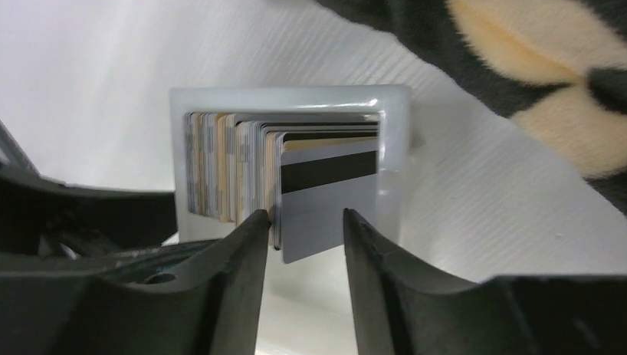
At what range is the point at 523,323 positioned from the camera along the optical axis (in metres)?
0.031

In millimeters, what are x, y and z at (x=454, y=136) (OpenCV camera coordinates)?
(79, -23, 186)

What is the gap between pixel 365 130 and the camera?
0.468 feet

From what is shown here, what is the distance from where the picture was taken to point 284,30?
0.218 m

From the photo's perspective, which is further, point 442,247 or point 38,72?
point 38,72

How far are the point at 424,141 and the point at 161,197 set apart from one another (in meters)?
0.164

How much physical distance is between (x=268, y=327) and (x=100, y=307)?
263 millimetres

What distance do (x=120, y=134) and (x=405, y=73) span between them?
0.264m

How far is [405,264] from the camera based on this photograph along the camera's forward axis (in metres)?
0.085

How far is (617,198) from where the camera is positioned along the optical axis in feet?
0.390

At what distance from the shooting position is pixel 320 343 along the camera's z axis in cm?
25.2

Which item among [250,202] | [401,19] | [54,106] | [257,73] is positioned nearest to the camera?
[401,19]

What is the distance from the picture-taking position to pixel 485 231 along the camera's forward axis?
188 mm

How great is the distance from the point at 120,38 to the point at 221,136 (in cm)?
20.5

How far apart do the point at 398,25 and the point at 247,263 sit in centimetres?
11.3

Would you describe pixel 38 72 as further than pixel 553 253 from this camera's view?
Yes

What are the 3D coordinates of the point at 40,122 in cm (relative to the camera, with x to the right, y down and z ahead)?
(-30.8, -6.2, 36.6)

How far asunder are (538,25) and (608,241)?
0.438ft

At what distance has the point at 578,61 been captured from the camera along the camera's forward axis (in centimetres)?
9.5

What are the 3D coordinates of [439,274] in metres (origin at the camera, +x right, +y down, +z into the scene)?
(0.029, 0.023, 0.077)

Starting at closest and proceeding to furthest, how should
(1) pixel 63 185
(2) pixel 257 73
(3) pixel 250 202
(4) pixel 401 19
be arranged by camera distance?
(4) pixel 401 19 < (3) pixel 250 202 < (1) pixel 63 185 < (2) pixel 257 73

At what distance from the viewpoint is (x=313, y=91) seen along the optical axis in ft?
0.469

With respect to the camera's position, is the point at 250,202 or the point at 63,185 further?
the point at 63,185
